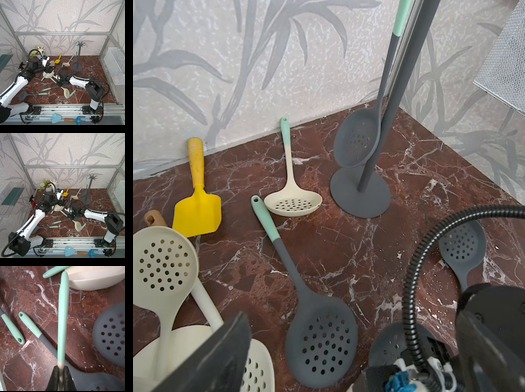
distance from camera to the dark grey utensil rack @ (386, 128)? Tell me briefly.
Somewhere near 39.1 centimetres.
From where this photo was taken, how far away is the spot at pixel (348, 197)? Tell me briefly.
50.2 centimetres, roughly.
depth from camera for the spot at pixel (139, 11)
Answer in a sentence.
Its depth is about 34.7 centimetres.
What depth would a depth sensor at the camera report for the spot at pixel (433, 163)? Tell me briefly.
63.0 centimetres from the camera.
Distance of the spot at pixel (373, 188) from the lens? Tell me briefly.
Estimated at 53.1 centimetres.
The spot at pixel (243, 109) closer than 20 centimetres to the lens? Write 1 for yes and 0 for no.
0
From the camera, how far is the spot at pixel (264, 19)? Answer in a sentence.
It's roughly 44.8 centimetres from the lens.
